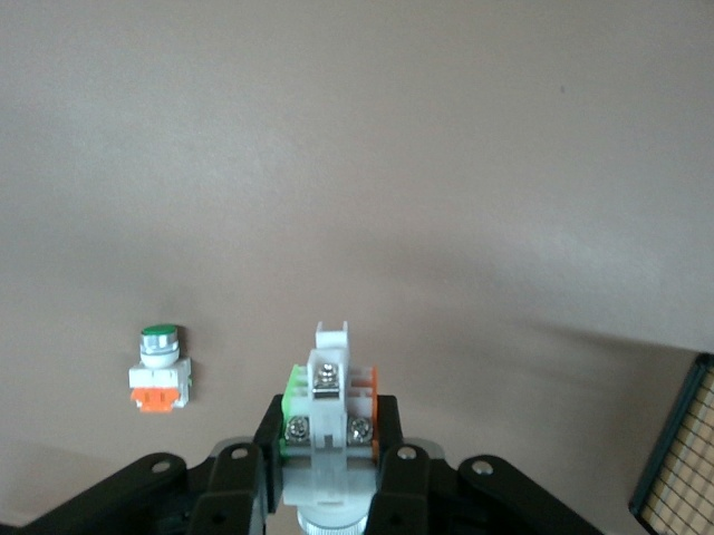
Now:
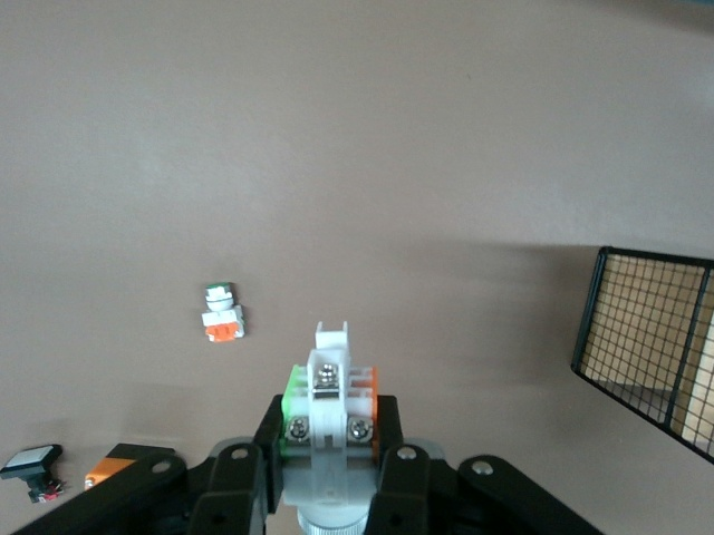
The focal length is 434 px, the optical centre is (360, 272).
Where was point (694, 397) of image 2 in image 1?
out of view
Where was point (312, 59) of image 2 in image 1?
[344, 29]
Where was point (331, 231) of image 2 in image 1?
[333, 276]
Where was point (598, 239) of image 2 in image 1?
[698, 341]
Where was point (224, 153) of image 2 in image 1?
[197, 143]
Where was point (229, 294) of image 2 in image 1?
[173, 345]
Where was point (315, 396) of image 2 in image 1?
moved
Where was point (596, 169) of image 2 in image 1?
[713, 246]
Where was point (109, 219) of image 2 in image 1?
[19, 211]
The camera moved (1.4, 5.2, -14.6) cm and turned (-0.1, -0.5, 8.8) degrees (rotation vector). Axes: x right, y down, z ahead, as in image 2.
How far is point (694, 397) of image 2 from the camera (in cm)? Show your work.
Same point in image 1: out of view, so can't triangulate
Estimated depth ≈ 37.3 cm
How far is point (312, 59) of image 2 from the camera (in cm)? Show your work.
Same point in image 1: (344, 29)
Lens distortion: small
Without the rotation = (344, 29) rotated by (0.1, 0.5, -8.8) degrees = (311, 33)
Parallax in y = 33 - 59 = -26 px
Pixels from centre = 33 - 272 = -239 px
Depth = (focal length × move down - pixels from centre × move ahead) / parallax = (434 × 5.2 - (-239) × (-14.6)) / (-26) = (2256.8 - 3489.4) / (-26) = -1232.6 / (-26) = 47.4 cm
